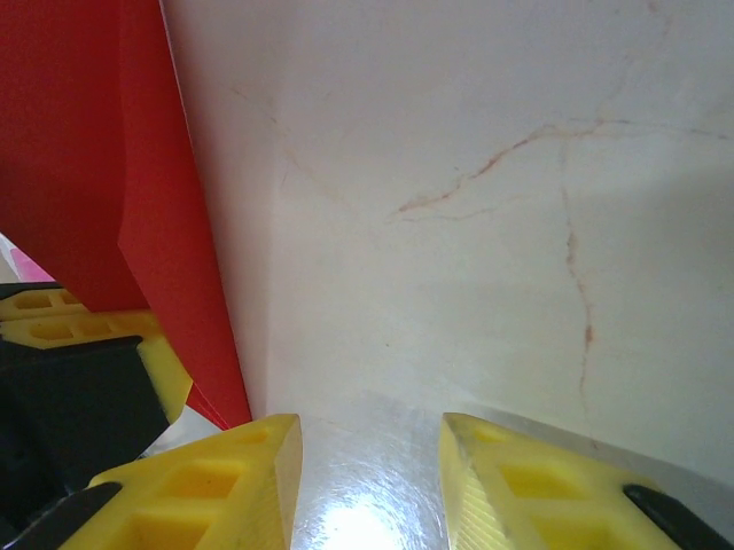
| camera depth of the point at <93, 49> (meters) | 0.131 |
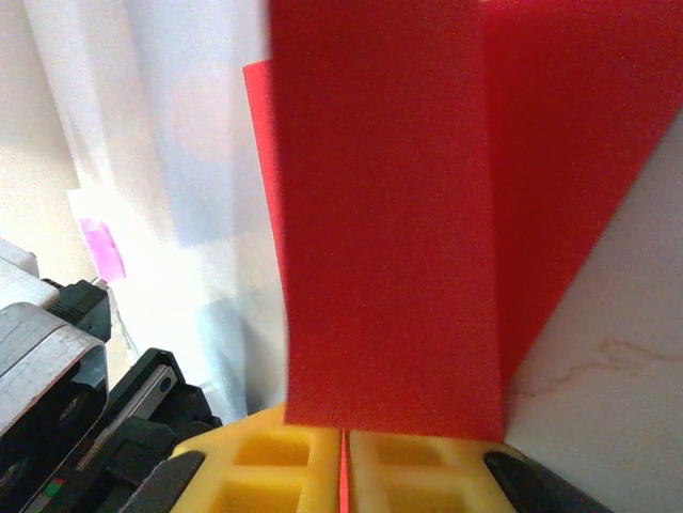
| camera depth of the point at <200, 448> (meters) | 0.065 |
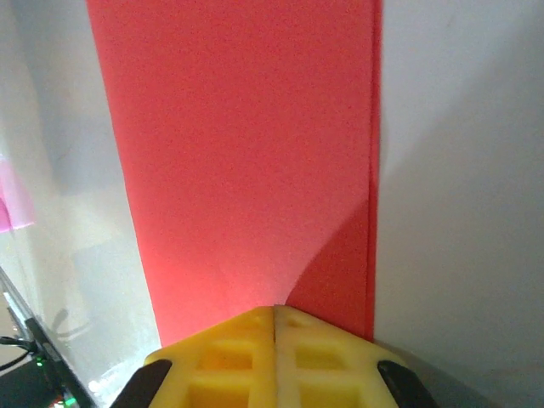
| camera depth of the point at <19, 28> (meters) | 0.174 |
